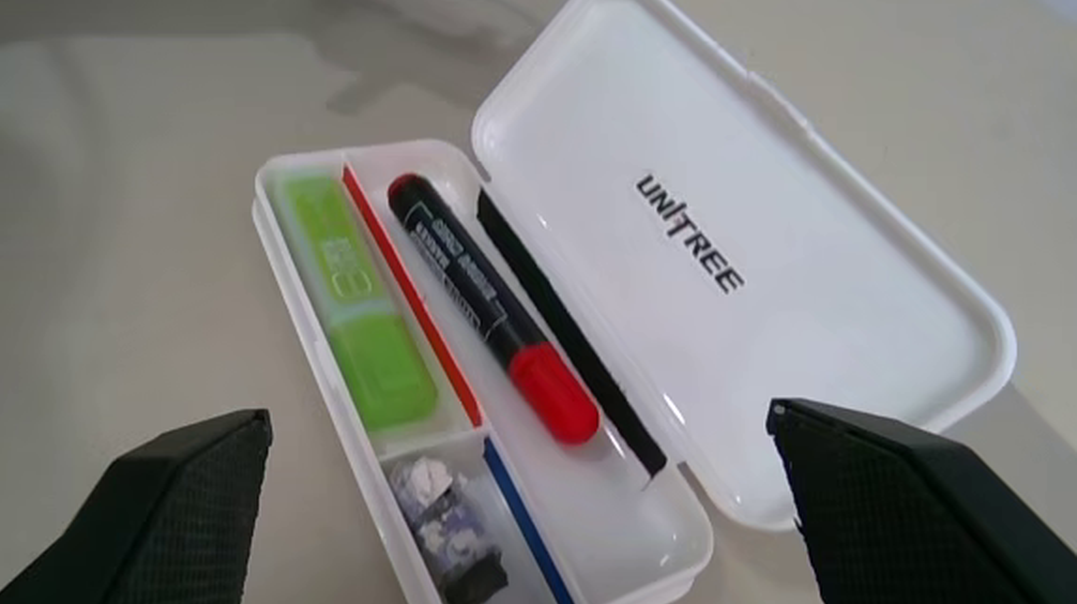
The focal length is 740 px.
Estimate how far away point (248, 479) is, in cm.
9.3
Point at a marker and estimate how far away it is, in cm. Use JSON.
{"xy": [511, 334], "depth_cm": 25.7}
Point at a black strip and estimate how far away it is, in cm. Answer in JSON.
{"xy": [595, 376], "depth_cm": 26.3}
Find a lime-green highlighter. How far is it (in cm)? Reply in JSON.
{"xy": [391, 385], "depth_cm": 24.2}
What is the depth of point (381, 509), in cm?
21.1
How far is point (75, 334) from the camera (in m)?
0.24
